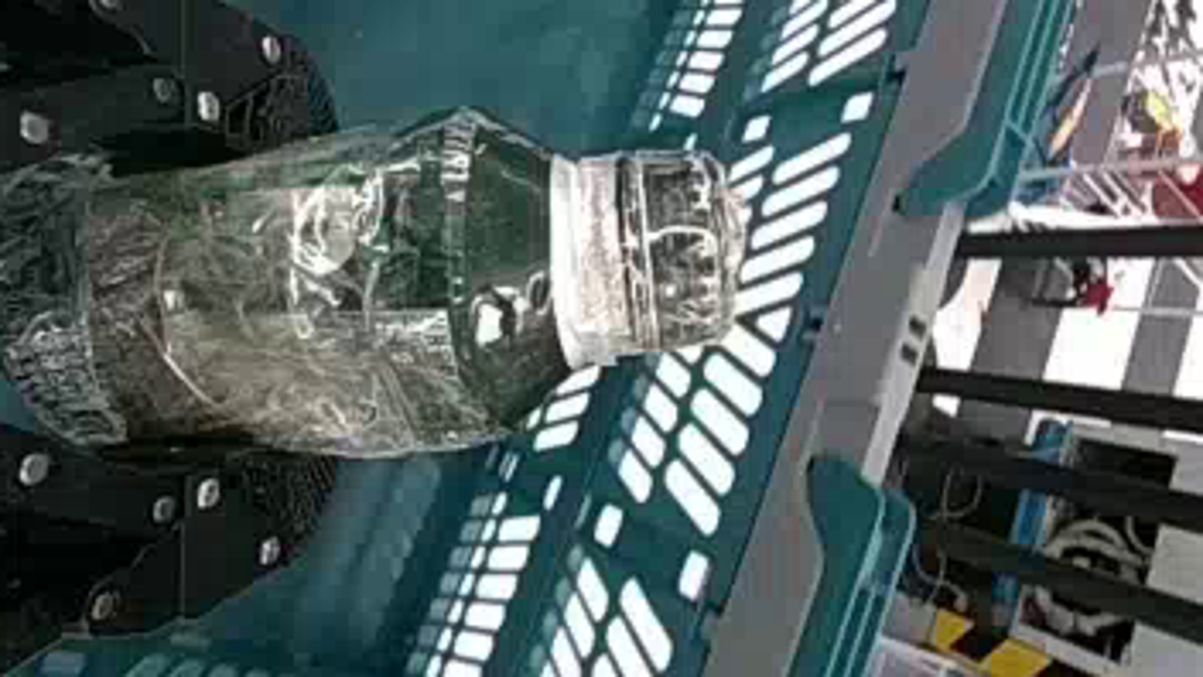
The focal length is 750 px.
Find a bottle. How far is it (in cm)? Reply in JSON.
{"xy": [340, 295], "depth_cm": 13.4}
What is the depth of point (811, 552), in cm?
19.7
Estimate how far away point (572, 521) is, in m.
0.299
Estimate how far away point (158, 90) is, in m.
0.133
